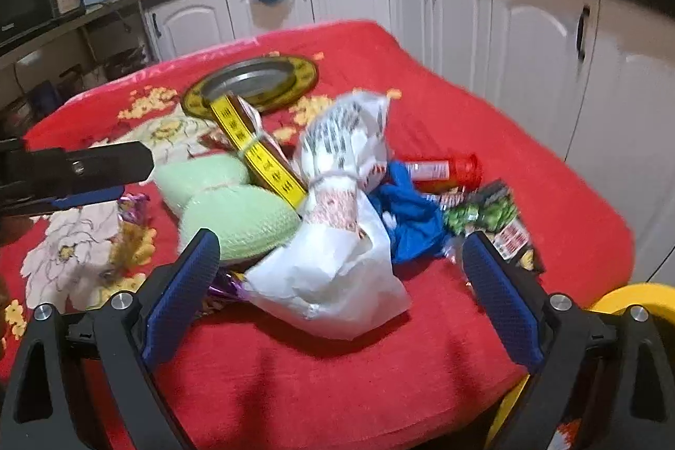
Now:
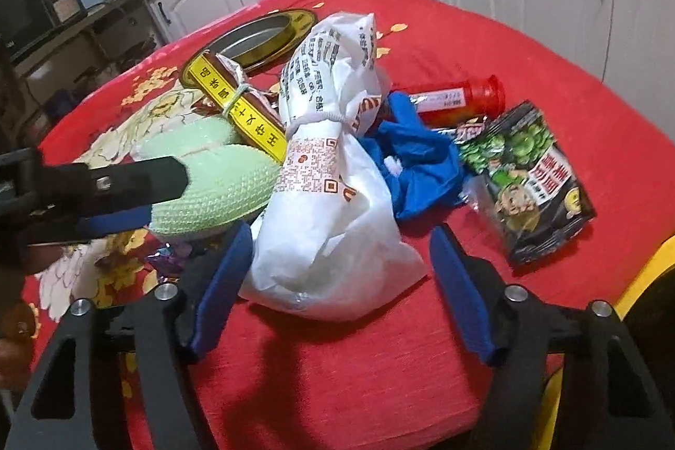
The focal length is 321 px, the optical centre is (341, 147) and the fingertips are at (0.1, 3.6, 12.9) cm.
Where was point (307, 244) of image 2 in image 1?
[329, 265]
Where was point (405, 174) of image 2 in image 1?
[399, 228]
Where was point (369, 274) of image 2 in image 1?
[369, 299]
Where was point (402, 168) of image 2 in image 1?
[396, 223]
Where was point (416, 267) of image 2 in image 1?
[402, 301]
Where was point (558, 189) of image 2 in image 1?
[517, 250]
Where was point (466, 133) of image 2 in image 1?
[448, 200]
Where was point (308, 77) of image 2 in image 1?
[334, 140]
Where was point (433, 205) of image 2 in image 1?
[419, 256]
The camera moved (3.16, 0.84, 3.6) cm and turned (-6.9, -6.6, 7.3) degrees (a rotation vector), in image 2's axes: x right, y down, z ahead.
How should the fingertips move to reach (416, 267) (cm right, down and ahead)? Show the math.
In image 1: (402, 301)
Lens distortion: too large to triangulate
Depth ≈ 12.3 cm
Right of the camera ≈ 3.1 cm
Down from the camera ≈ 4.9 cm
From the fingertips = (right, down, depth) − fingertips = (3.1, 4.9, 12.3) − (0.1, 3.6, 12.9) = (3.0, 1.3, -0.6) cm
Between the fingers? maybe
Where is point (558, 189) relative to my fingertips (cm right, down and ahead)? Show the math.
In image 1: (517, 250)
Lens distortion: large, but it mostly cancels out here
Corrected for the turn = (517, 250) rotated by (6.9, 6.6, -7.3) degrees = (573, 189)
Disparity in x = 573 − 558 = 15 px
Pixels from centre = 573 − 341 = 232 px
Depth = (focal length × move right − pixels from centre × move ahead) / disparity = (321 × 3.16 − 232 × 3.6) / 15 = (1014.36 − 835.2) / 15 = 179.16 / 15 = 11.9 cm
Right of the camera ≈ 9.8 cm
Down from the camera ≈ 1.8 cm
From the fingertips = (right, down, depth) − fingertips = (9.8, 1.8, 11.9) − (0.1, 3.6, 12.9) = (9.7, -1.8, -1.0) cm
Between the fingers? no
